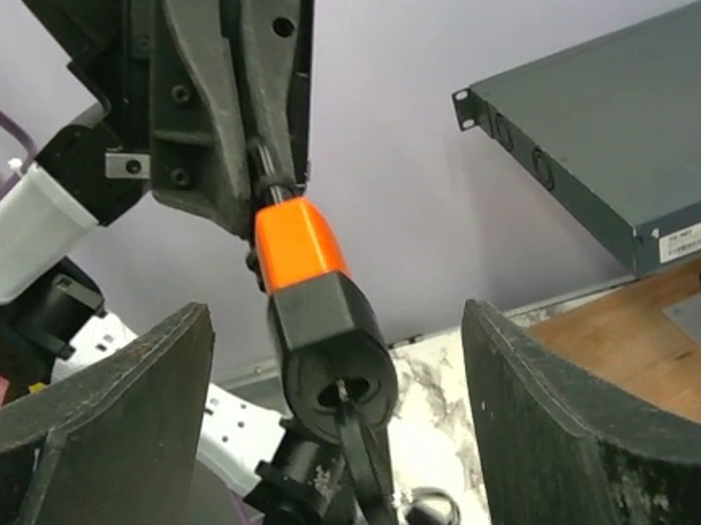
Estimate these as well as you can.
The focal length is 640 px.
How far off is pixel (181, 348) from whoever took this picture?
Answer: About 12.4 cm from the camera.
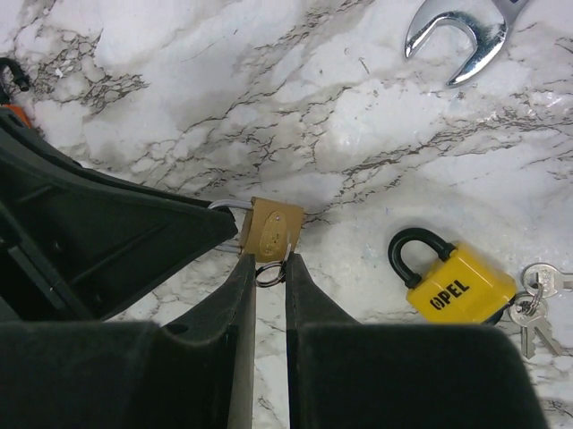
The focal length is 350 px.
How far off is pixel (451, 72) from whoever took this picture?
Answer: About 19.2 cm from the camera.
